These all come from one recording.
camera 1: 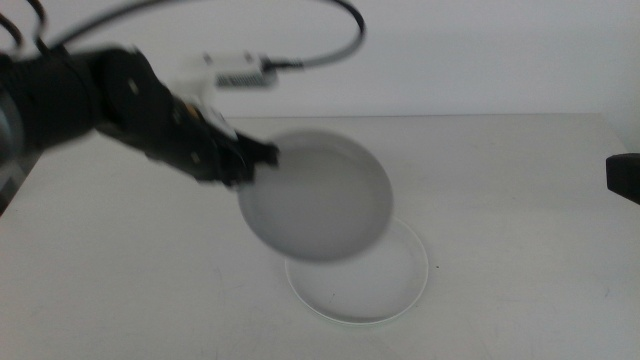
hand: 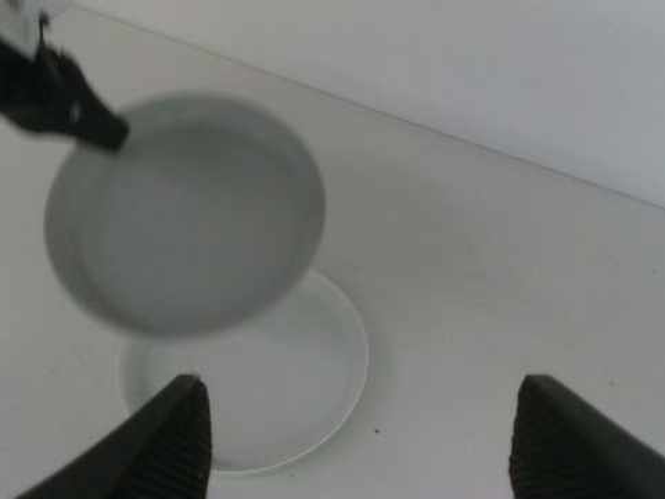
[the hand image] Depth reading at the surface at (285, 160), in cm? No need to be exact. About 45 centimeters.
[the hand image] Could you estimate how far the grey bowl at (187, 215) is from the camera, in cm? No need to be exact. Approximately 44 centimeters.
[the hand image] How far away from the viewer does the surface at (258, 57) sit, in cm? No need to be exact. 75 centimeters or so.
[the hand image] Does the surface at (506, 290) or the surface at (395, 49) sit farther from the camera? I'd go with the surface at (395, 49).
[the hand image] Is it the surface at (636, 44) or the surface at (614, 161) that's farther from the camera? I'd go with the surface at (614, 161).
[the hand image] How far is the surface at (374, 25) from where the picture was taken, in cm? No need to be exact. About 64 centimeters from the camera.
